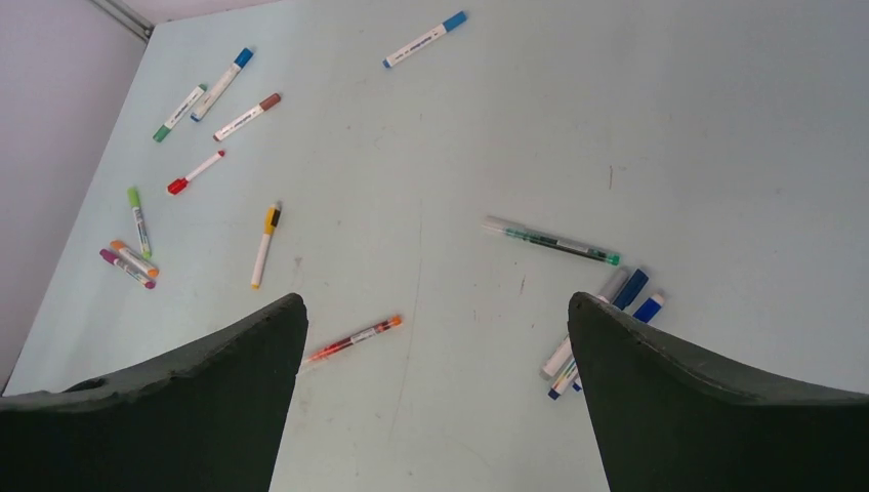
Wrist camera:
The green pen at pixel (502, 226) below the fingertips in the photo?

No.

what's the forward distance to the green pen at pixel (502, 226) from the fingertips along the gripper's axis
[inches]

Around 9.0 in.

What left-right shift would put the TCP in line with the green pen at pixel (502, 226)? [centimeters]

6.8 cm right.

